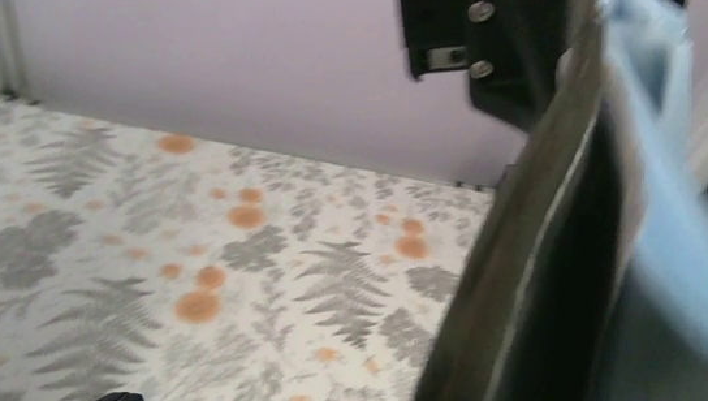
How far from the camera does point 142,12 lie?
775 millimetres

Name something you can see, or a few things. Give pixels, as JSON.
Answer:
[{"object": "holder", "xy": [523, 304]}]

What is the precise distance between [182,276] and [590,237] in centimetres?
55.4

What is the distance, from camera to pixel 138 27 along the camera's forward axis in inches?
31.01

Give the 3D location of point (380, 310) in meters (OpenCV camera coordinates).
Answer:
(0.028, 0.113, 0.575)

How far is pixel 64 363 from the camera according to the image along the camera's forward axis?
0.477 m

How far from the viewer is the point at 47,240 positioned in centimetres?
58.8

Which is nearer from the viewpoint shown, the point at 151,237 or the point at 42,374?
the point at 42,374

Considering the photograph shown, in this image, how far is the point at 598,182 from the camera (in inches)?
2.45

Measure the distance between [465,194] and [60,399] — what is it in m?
0.528

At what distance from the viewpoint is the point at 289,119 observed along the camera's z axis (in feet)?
2.757

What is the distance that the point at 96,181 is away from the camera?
0.677 metres

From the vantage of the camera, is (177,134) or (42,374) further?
(177,134)

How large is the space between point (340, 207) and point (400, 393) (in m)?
0.271

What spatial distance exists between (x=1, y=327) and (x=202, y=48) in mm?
443

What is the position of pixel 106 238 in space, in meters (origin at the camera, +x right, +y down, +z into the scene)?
(-0.255, 0.040, 0.603)

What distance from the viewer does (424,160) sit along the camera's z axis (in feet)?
2.815

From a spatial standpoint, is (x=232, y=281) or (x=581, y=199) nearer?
(x=581, y=199)
